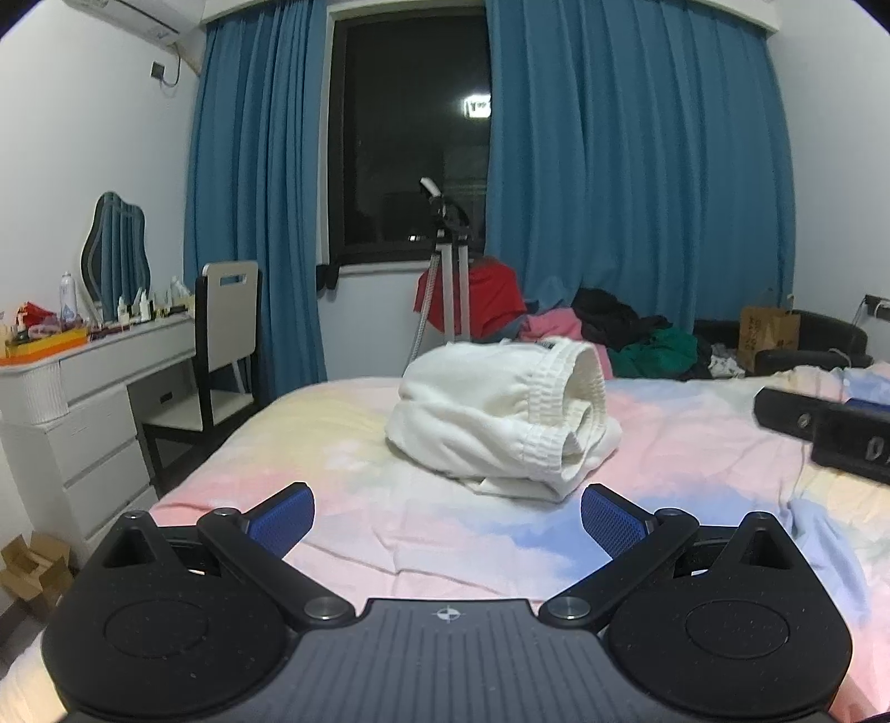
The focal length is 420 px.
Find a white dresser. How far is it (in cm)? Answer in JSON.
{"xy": [100, 475], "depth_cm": 89.6}
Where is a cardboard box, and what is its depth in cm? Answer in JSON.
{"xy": [765, 327], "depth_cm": 140.9}
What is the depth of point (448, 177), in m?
1.815
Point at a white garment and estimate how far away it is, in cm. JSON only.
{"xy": [514, 420], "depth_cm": 45.0}
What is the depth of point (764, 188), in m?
1.471
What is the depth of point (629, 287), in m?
1.763
